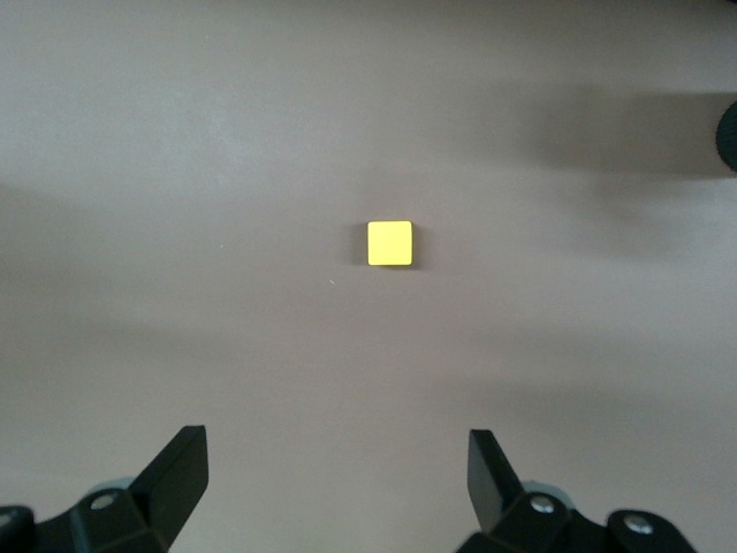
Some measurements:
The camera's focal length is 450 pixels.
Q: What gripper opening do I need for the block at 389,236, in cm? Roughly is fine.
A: 5 cm
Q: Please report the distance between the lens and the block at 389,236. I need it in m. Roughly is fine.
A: 0.51 m
